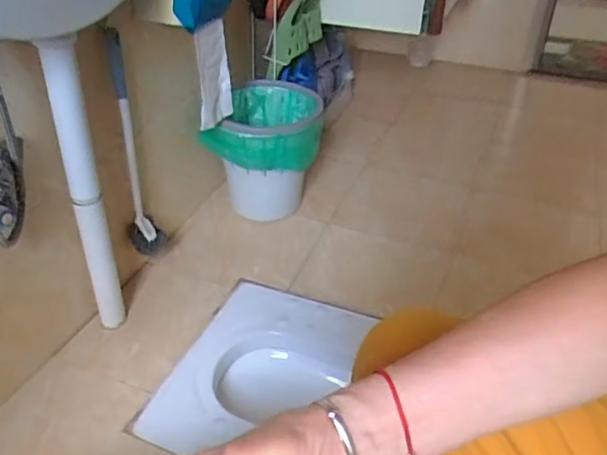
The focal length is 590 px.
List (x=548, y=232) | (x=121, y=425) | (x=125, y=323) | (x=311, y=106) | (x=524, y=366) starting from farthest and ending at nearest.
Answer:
(x=548, y=232) > (x=311, y=106) > (x=125, y=323) > (x=121, y=425) > (x=524, y=366)

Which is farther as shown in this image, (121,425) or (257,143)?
(257,143)

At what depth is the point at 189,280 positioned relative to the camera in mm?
1219

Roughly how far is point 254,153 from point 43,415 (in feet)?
2.063

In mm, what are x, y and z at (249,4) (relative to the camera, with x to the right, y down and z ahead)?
(-129, -532, 1397)

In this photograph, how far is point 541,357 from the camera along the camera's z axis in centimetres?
34.9

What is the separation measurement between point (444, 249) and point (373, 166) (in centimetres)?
31.4

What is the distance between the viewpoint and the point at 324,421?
32.7cm

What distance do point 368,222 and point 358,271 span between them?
0.151 metres

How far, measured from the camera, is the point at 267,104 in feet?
4.508

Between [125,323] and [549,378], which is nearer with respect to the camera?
[549,378]

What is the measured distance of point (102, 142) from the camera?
979 mm

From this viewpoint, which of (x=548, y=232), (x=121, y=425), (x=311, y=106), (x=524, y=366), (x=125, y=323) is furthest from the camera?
(x=548, y=232)

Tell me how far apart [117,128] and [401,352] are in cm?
73.2

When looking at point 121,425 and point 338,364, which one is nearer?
point 121,425

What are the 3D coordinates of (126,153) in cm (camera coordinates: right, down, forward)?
(-33.3, -14.0, 108.8)

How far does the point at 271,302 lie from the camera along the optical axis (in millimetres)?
1191

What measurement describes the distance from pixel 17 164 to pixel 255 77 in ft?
2.351

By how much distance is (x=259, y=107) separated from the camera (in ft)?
4.486

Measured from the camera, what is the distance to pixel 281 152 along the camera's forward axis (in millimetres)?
1237

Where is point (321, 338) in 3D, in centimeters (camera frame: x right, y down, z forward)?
(3.5, 21.4, 113.4)

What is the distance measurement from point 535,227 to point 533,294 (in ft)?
4.177

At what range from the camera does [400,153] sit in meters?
1.631
